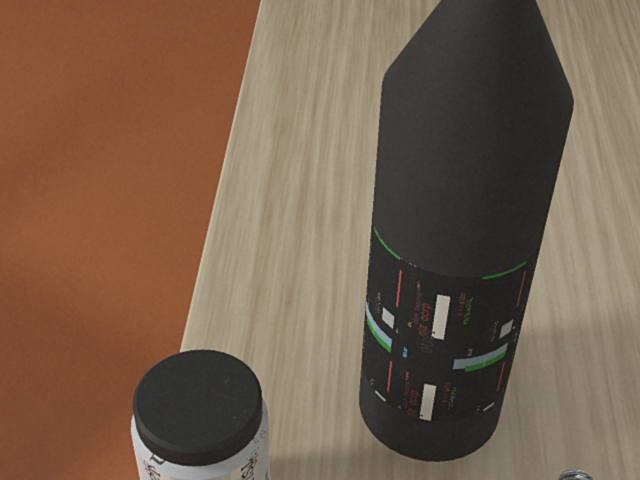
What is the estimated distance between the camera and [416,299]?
1.583 feet

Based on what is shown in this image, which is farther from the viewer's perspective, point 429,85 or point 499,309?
point 499,309

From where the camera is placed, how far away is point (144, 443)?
45.7 cm

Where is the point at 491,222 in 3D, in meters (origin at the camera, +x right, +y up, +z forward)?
(0.078, 0.008, 0.440)

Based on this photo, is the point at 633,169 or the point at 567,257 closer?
the point at 567,257

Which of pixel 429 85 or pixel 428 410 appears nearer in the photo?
pixel 429 85

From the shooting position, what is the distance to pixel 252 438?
461mm

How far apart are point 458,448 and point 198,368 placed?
17.6 centimetres

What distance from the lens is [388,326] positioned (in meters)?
0.511

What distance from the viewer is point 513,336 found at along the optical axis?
517 millimetres

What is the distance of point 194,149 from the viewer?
6.941 ft

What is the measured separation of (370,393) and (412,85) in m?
0.214

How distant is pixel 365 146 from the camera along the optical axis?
791mm

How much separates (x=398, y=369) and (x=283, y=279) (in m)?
0.173

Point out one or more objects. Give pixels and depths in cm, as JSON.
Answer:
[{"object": "jar", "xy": [200, 420], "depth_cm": 45.4}]

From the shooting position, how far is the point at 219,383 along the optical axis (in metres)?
0.470

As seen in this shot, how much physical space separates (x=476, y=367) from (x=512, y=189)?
0.124m

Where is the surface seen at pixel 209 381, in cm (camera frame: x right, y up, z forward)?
(-5.4, -6.9, 47.1)
